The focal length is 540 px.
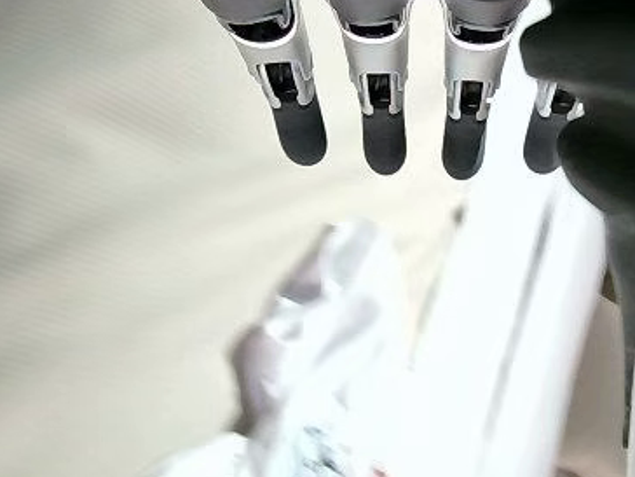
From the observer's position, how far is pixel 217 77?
0.355 m

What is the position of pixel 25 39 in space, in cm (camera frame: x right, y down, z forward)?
(-15.0, -10.4, 33.4)

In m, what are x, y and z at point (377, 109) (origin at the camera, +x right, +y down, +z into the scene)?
(0.018, -0.038, 0.164)

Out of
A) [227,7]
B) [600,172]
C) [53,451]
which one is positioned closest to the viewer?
[600,172]

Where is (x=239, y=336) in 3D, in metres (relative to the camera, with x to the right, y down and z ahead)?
(-0.050, 0.066, 0.379)

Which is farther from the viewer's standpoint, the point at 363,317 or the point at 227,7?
the point at 363,317

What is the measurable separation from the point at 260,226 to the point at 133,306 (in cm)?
9.4

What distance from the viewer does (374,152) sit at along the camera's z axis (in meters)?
0.178

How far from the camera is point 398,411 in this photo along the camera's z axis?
0.409 meters

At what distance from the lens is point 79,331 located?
32.3 cm

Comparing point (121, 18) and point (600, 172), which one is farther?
point (121, 18)

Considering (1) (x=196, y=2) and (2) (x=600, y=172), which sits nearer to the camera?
(2) (x=600, y=172)

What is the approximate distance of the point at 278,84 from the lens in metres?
0.151

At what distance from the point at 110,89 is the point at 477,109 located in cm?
24.2

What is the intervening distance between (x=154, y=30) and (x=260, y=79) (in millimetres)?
220

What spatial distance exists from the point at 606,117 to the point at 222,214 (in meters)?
0.318

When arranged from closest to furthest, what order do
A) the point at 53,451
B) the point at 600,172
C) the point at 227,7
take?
the point at 600,172, the point at 227,7, the point at 53,451

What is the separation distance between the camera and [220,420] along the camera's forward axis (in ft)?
1.201

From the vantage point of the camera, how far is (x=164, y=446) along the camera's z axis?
0.350m

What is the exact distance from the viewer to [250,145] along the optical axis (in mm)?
370

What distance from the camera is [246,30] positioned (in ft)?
0.418

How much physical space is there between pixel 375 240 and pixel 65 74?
212mm

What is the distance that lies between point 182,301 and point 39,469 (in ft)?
0.371
